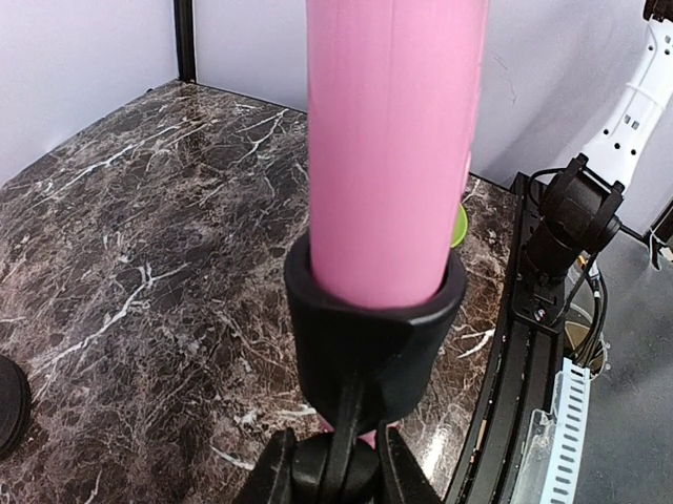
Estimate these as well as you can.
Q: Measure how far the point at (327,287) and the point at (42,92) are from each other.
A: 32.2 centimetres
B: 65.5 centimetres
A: B
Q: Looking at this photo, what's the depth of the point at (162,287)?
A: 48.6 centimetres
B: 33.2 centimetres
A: B
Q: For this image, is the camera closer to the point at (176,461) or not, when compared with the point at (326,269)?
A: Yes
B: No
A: B
